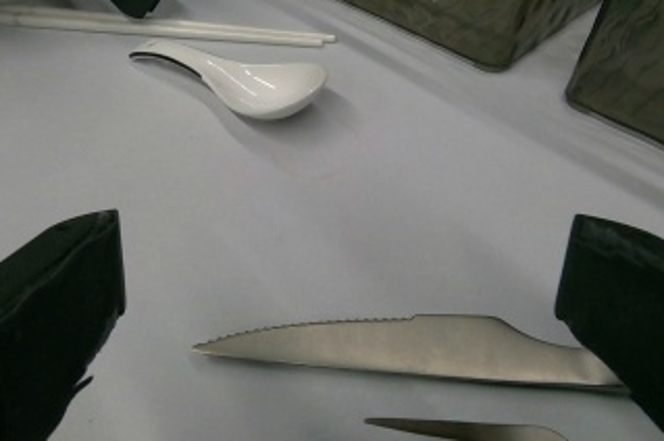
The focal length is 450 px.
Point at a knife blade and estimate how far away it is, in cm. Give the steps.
Pixel: (444, 346)
Endpoints: (409, 373), (414, 317)
Size in the image = sqrt((414 - 409)^2 + (373 - 317)^2) = 56 px
Physical size: about 1.8 cm
Depth = focal length * physical size / size in the image = 450 * 1.8 / 56 = 14.5 cm
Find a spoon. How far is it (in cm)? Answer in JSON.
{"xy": [265, 92], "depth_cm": 21.1}
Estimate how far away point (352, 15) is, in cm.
27.4
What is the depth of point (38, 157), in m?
0.221
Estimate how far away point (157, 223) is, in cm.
18.6
